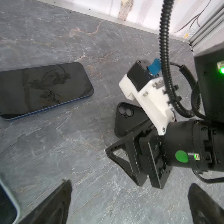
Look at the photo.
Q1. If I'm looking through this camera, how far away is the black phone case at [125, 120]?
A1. 28.6 cm

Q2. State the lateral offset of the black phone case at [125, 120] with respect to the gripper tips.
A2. 0.6 cm left

